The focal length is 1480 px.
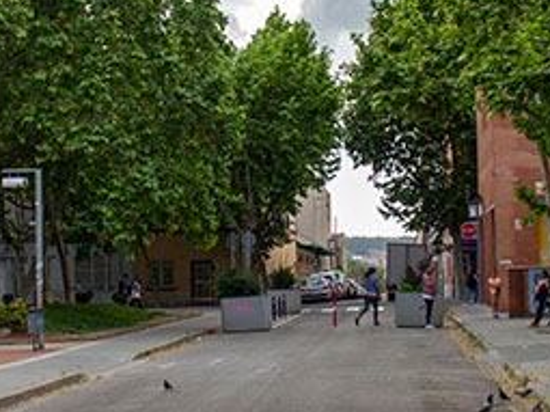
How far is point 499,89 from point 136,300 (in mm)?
36808

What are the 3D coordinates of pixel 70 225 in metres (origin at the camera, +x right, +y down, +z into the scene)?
(-7.42, 0.70, 53.15)

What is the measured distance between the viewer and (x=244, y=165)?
6357cm

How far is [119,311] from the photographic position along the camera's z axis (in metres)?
49.7

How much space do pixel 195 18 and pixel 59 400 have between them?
1010 inches

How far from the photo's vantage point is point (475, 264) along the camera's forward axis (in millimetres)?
71696

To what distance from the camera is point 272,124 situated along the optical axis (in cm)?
6436

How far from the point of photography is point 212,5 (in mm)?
46552

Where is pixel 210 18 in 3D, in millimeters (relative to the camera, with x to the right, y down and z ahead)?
(-2014, -5786, 45634)

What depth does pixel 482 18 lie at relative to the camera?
26798 mm

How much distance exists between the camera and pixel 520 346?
103ft

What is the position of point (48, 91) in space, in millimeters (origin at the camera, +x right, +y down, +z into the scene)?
(-5715, -2877, 37077)

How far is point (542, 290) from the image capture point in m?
40.4

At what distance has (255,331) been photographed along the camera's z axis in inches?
1703
